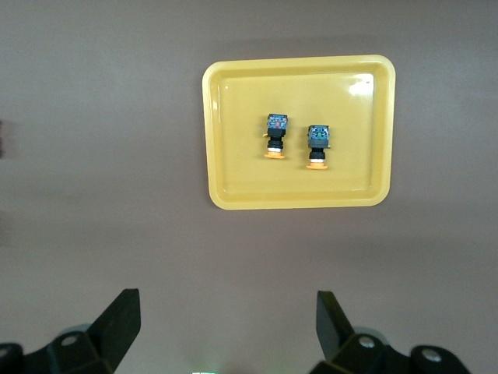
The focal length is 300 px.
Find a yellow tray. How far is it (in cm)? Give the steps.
Location: (345, 93)
Opposite edges: (205, 135), (391, 129)
Span in pixels = sqrt((391 - 205)^2 + (135 - 129)^2) = 186 px
Actual span: about 33.0 cm
Depth = focal length * actual span / span in pixels = 300 * 33.0 / 186 = 53.2 cm
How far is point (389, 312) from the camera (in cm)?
62.4
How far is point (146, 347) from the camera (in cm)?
66.7
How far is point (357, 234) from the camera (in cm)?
59.5
